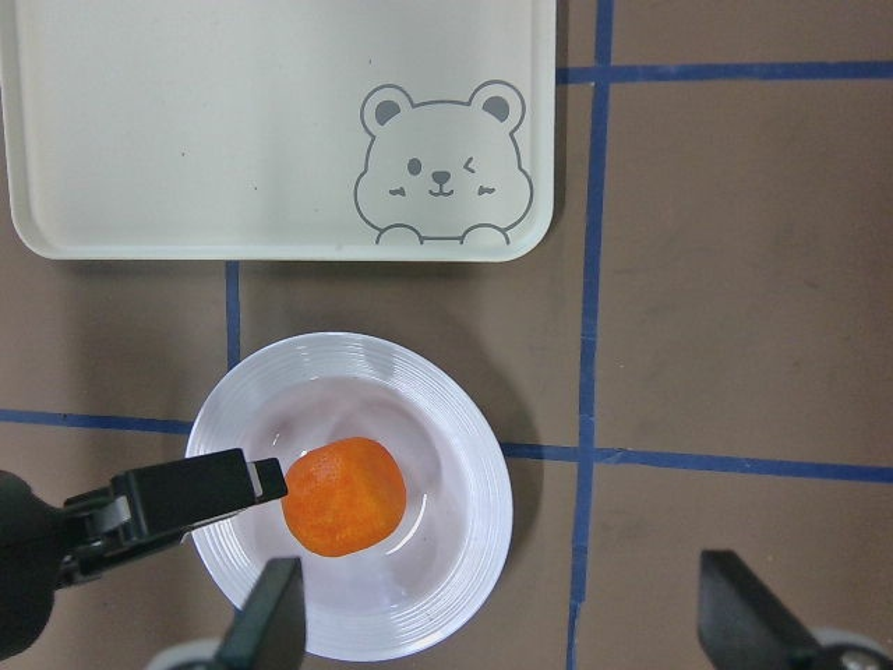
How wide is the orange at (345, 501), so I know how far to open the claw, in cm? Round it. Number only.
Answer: 7
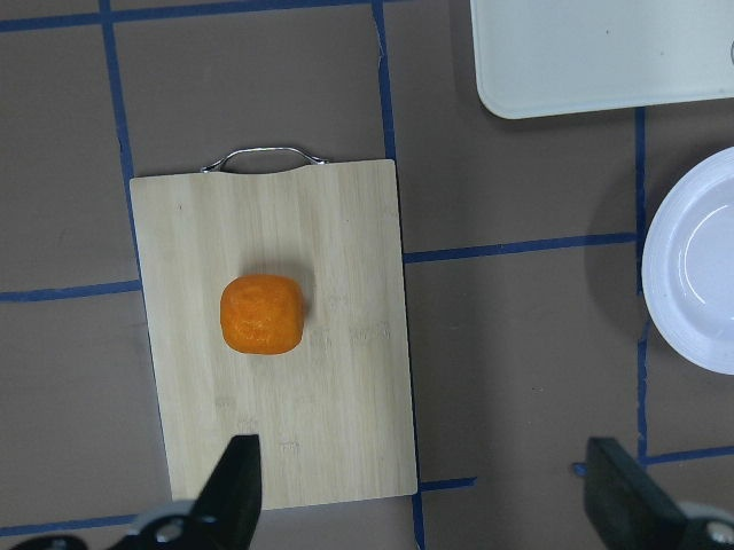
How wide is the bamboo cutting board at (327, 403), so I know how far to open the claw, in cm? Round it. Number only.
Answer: 24
